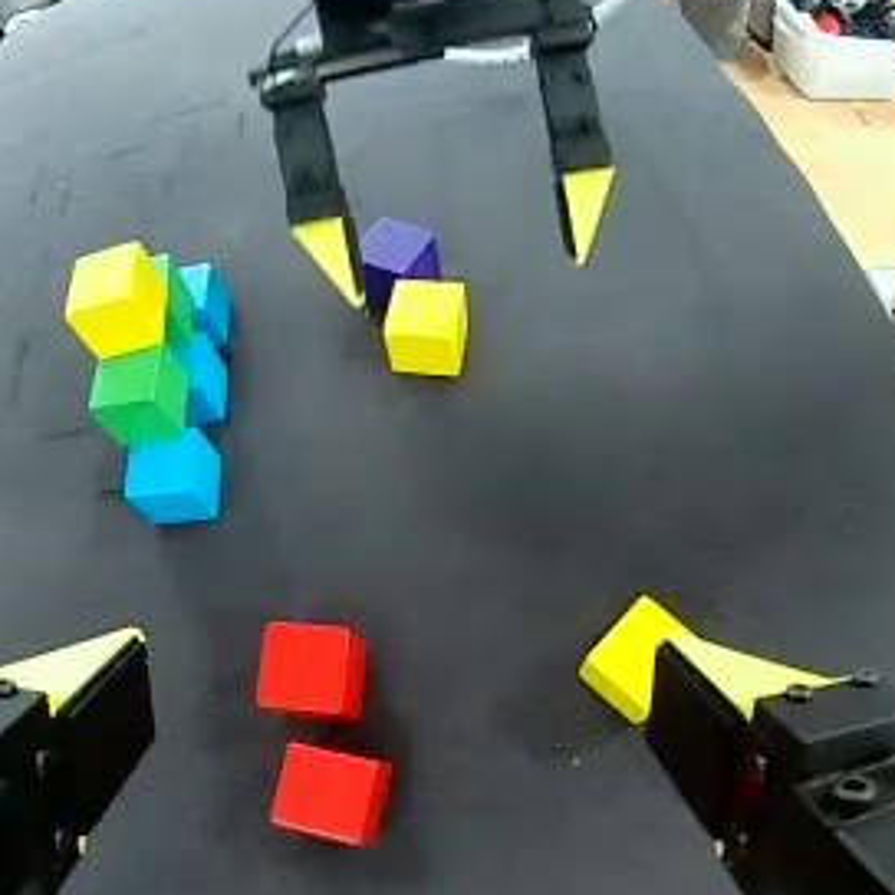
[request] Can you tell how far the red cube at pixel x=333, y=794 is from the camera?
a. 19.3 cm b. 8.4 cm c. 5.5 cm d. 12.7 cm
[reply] a. 19.3 cm
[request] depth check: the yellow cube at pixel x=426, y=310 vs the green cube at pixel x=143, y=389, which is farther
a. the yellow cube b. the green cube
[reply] a. the yellow cube
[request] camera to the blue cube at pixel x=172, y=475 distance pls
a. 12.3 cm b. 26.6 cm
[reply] b. 26.6 cm
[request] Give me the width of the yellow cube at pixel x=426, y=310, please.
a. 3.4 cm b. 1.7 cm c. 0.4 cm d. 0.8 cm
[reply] a. 3.4 cm
